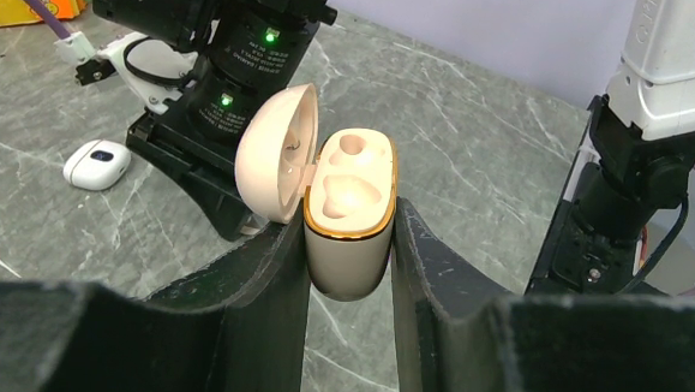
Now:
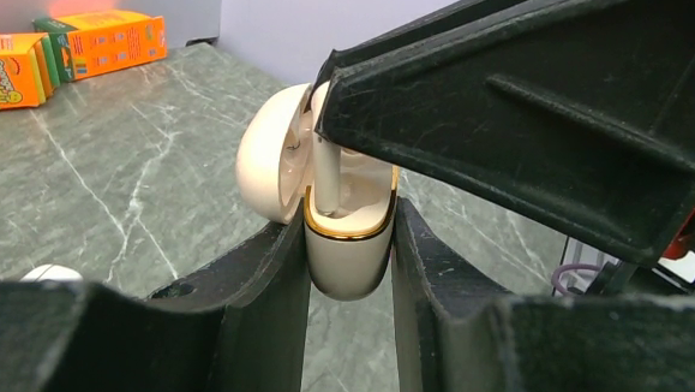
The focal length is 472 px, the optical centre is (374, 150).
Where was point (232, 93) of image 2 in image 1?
hidden
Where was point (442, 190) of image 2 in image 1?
[462, 84]
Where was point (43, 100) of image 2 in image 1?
[77, 13]
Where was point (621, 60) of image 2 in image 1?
out of view
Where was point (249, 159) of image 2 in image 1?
moved
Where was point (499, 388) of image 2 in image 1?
on the gripper
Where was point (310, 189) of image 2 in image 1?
moved
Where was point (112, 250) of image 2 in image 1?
hidden
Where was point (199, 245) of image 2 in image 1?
hidden
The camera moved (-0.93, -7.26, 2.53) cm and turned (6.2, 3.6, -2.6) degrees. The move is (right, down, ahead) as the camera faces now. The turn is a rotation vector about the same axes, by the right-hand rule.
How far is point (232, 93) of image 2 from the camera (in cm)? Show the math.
Same point in image 1: hidden, so can't triangulate
Depth ≈ 74.6 cm
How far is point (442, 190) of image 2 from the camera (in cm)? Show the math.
Same point in image 1: (462, 84)
Lens distortion: small
With the camera's turn undone = (462, 84) rotated by (-6.2, -3.6, 2.6) degrees = (433, 139)
Shift in y = 139 − 190 = -51 px
Pixels from centre = 139 − 150 = -11 px
Depth = (focal length × move down − pixels from centre × move ahead) / shift = (472 × (-7.26) − (-11) × 2.53) / (-51) = (-3426.72 − (-27.83)) / (-51) = -3398.89 / (-51) = 66.6 cm
